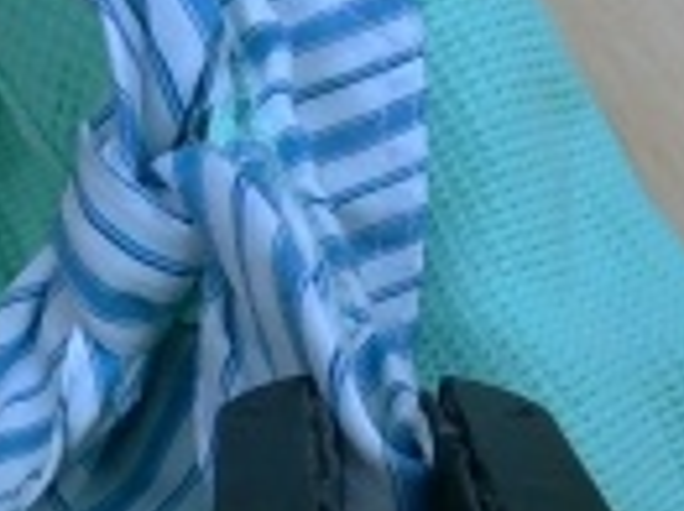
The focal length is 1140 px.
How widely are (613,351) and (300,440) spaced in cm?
9.5

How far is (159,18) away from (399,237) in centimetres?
3.9

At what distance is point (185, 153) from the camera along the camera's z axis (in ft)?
0.33

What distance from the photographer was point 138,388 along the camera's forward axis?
0.12m

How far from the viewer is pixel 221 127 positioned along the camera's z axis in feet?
0.34

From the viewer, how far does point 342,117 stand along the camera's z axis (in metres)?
0.13

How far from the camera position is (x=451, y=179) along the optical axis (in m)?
0.16

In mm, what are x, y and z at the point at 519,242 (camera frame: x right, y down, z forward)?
(25, -1, 167)

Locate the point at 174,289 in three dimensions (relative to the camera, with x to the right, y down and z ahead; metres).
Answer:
(-0.015, 0.003, 0.104)

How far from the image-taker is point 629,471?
160mm

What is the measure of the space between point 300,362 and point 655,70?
0.15 meters

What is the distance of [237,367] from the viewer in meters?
0.10

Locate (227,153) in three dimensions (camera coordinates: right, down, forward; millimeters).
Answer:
(-10, -9, 101)

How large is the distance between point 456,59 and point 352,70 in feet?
0.10

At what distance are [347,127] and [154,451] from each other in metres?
0.04

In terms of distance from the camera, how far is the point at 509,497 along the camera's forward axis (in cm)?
8.0

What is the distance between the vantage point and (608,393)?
165 mm
